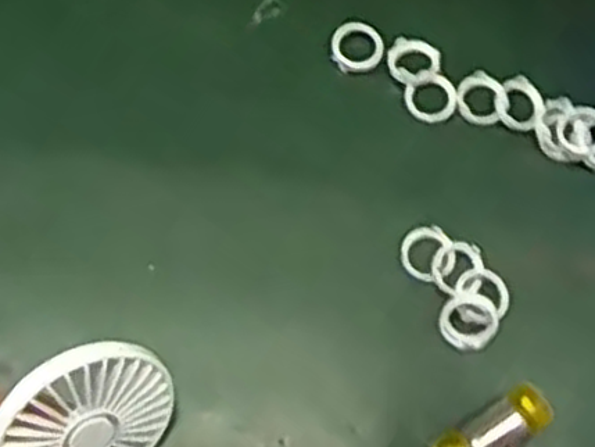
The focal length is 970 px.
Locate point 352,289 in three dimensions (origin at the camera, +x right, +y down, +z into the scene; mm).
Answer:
(29, 35, 514)

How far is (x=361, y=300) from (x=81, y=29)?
226mm

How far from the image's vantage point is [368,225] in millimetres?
523

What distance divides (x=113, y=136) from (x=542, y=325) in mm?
253

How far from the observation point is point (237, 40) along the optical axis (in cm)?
56.1

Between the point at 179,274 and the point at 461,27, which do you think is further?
the point at 461,27

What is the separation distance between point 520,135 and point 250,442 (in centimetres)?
22.6

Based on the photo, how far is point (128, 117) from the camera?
547mm

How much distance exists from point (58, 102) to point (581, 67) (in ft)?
0.974

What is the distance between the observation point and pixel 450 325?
0.506 metres

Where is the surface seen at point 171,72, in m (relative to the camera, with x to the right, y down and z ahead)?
(-0.072, -0.086, 0.554)

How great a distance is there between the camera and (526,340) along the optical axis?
503mm

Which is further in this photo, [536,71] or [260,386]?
[536,71]

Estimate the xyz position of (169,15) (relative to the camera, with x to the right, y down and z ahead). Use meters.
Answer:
(-0.074, -0.120, 0.564)

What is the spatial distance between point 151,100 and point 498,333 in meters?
0.229

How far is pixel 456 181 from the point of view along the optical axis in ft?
1.754

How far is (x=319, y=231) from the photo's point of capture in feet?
1.711

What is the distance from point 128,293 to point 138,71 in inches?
5.27

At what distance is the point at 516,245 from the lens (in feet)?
1.711

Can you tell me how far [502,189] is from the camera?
1.756 ft
